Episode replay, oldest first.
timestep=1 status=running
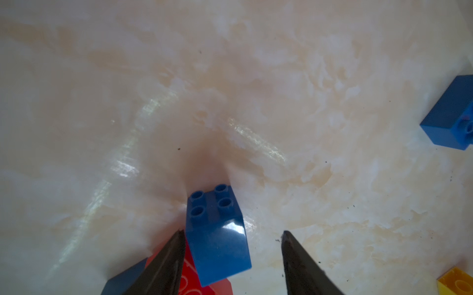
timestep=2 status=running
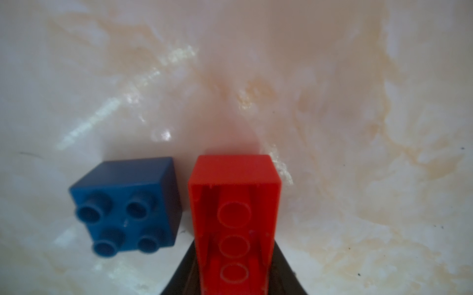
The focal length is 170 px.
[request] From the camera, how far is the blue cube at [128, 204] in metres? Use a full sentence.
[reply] The z-distance from the camera to the blue cube at [128, 204] is 0.059 metres.
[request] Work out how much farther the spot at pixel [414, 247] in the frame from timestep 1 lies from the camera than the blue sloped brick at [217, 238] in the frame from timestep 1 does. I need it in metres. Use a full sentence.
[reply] The additional distance from the camera to the spot at pixel [414, 247] in the frame from timestep 1, beyond the blue sloped brick at [217, 238] in the frame from timestep 1, is 0.100 metres.
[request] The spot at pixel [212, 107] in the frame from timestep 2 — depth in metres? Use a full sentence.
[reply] The range from the camera to the spot at pixel [212, 107] in the frame from timestep 2 is 0.070 metres.
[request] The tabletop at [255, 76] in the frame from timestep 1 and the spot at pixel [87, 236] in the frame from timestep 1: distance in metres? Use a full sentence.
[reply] The straight-line distance between the tabletop at [255, 76] in the frame from timestep 1 and the spot at pixel [87, 236] in the frame from timestep 1 is 0.146 metres.
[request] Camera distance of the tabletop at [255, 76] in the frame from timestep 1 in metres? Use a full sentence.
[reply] From the look of it, the tabletop at [255, 76] in the frame from timestep 1 is 0.105 metres from the camera.
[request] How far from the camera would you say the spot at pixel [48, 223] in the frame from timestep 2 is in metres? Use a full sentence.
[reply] Relative to the camera, the spot at pixel [48, 223] in the frame from timestep 2 sits at a depth of 0.085 metres.
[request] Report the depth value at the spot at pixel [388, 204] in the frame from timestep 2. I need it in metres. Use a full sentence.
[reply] The spot at pixel [388, 204] in the frame from timestep 2 sits 0.099 metres from the camera.
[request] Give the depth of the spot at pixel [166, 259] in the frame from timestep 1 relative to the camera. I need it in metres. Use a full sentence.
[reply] Seen from the camera, the spot at pixel [166, 259] in the frame from timestep 1 lies at a depth of 0.070 metres.
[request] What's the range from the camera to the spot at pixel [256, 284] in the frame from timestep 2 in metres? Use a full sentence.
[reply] The distance between the lens and the spot at pixel [256, 284] in the frame from timestep 2 is 0.070 metres.
